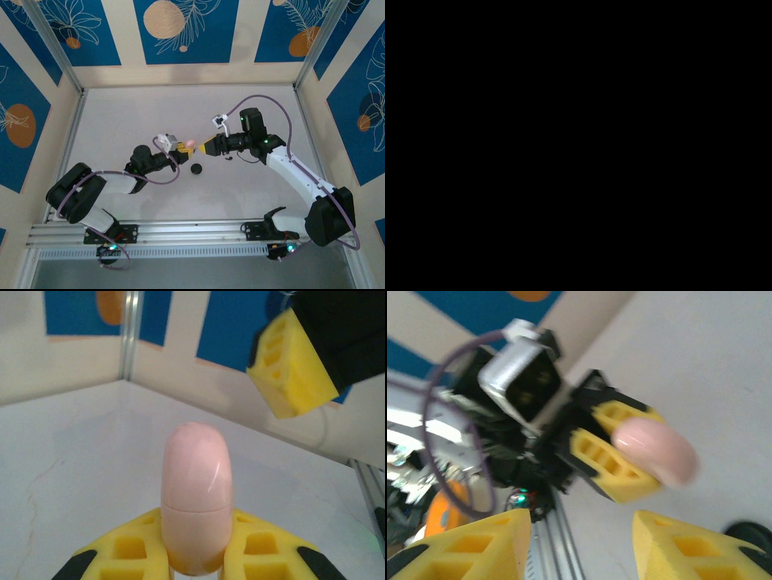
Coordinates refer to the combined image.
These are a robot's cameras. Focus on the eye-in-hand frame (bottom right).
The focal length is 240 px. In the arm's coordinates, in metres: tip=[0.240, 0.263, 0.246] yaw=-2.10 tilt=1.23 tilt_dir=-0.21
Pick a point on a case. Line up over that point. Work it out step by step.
Case: at (656, 450)
Going straight down, the gripper lands at: (739, 575)
Offset right in the picture: about 0.024 m (measured in the arm's xy plane; from this camera angle, the point appears left of the landing spot)
Offset up in the picture: about 0.036 m
Picture right, in the arm's axes = (cos(yaw), sin(yaw)) = (cos(-2.10), sin(-2.10)) = (-0.505, -0.863)
Picture up, in the arm's axes = (-sin(yaw), cos(yaw)) = (0.863, -0.505)
Move = offset right * picture right + offset up * picture up = 0.024 * (-0.505, -0.863) + 0.036 * (0.863, -0.505) = (0.019, -0.039) m
Target = tip + move = (0.240, 0.263) + (0.019, -0.039) = (0.259, 0.224) m
Length of the move = sqrt(0.019^2 + (-0.039)^2) = 0.043 m
Lined up to begin with (within 0.02 m)? 0.043 >= 0.02, so no
